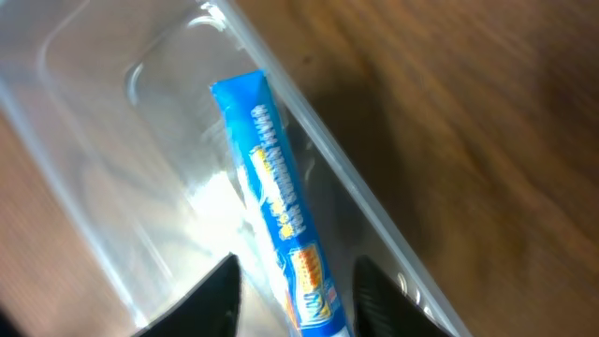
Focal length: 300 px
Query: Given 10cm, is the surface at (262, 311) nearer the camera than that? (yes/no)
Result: no
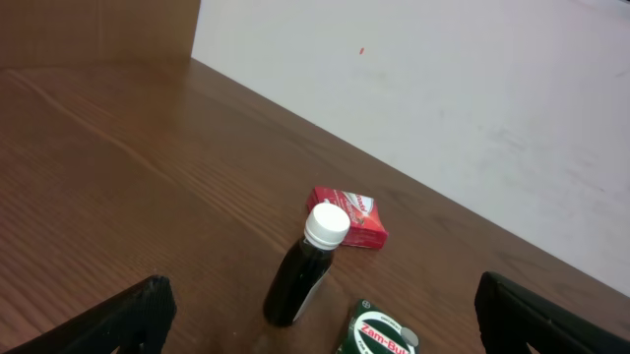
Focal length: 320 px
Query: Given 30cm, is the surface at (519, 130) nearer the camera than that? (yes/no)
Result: no
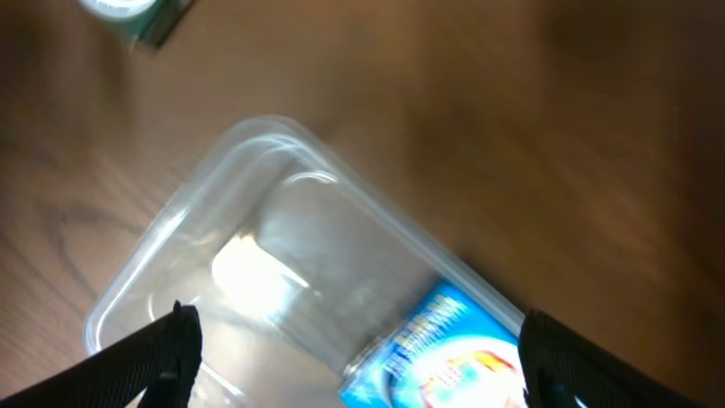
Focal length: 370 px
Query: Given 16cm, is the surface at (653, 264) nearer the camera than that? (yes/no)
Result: no
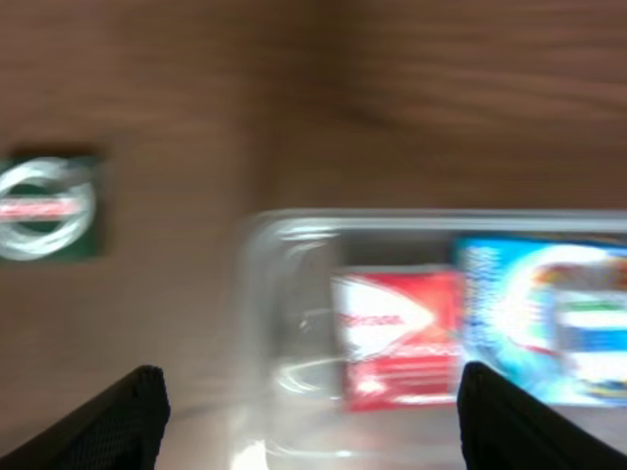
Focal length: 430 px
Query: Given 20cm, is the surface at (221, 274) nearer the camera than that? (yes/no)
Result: no
